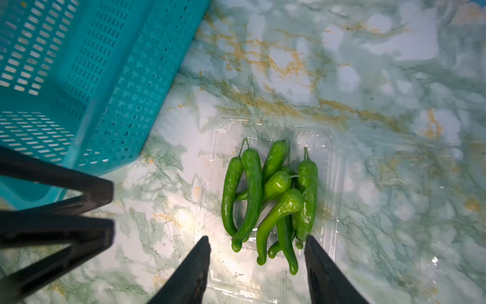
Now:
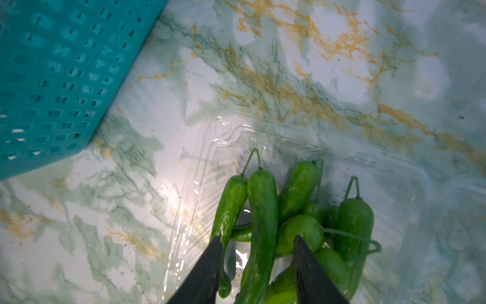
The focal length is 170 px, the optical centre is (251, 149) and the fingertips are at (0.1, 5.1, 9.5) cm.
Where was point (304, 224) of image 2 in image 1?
[278, 175]
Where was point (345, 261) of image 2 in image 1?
[302, 192]
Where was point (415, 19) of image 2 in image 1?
[331, 46]
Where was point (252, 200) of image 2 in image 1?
[245, 167]
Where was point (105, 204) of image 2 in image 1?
[150, 195]
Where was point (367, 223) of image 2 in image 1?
[313, 171]
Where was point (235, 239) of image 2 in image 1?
[237, 200]
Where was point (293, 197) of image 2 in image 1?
[271, 162]
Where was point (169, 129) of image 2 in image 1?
[190, 137]
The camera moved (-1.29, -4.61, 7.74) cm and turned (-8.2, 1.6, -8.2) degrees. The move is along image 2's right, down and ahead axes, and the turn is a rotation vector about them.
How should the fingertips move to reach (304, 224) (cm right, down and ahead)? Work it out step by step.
In image 1: (278, 175)
Lens distortion: small
With the camera's turn undone = (278, 175) rotated by (8.2, -1.6, 8.2) degrees = (271, 154)
Disparity in y = 154 - 224 = -70 px
Pixels from centre = 154 - 149 = 5 px
Depth = (focal length * move down - pixels from centre * move ahead) / disparity = (170 * (-4.61) - 5 * 7.74) / (-70) = (-783.7 - 38.7) / (-70) = -822.4 / (-70) = 11.7 cm
Right of the camera: about 3.7 cm
Down from the camera: about 4.9 cm
From the fingertips = (right, down, depth) - fingertips = (3.7, 4.9, 11.7) - (0.1, 5.1, 9.5) = (3.6, -0.2, 2.2) cm
Would the fingertips close on that exact spot? no
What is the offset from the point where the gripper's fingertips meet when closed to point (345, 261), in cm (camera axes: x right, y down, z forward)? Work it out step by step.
In image 1: (302, 192)
Lens distortion: small
With the camera's turn undone = (302, 192) rotated by (8.2, -1.6, 8.2) degrees = (291, 173)
Disparity in y = 173 - 261 = -88 px
Pixels from centre = 173 - 149 = 24 px
Depth = (focal length * move down - pixels from centre * move ahead) / disparity = (170 * (-4.61) - 24 * 7.74) / (-88) = (-783.7 - 185.76) / (-88) = -969.46 / (-88) = 11.0 cm
Right of the camera: about 6.1 cm
Down from the camera: about 6.8 cm
From the fingertips = (right, down, depth) - fingertips = (6.1, 6.8, 11.0) - (0.1, 5.1, 9.5) = (6.0, 1.7, 1.5) cm
Would the fingertips close on that exact spot? no
